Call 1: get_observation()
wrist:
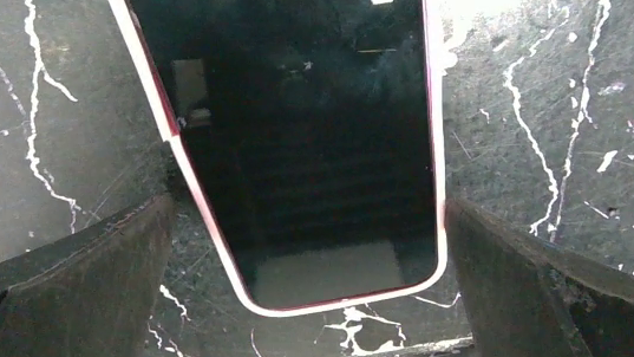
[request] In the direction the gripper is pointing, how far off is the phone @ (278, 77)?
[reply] 0.011 m
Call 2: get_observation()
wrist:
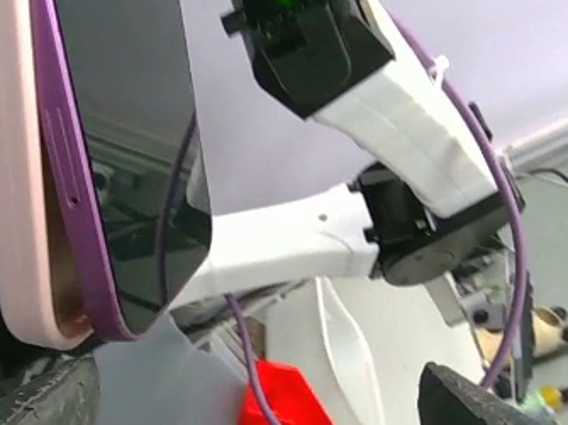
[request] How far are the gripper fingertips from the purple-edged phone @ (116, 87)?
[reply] 0.069 m
